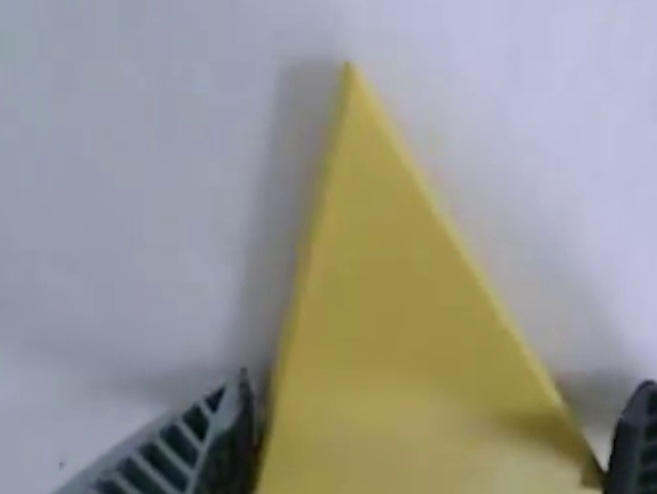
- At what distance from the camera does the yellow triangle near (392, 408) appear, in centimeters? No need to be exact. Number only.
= 12
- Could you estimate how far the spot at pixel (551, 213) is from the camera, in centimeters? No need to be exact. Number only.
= 11
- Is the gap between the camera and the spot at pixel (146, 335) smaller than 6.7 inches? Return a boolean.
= true
